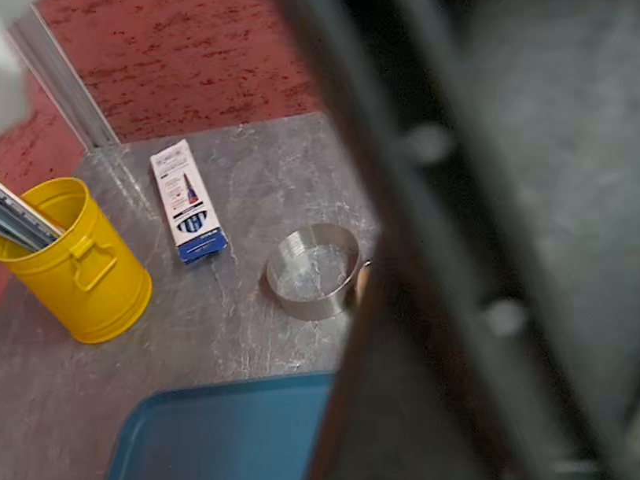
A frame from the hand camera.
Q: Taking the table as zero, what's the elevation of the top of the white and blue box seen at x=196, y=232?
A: 1.8 centimeters
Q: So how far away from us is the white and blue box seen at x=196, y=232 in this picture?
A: 52.8 centimeters
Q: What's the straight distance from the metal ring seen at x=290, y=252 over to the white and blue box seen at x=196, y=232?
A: 10.1 centimeters
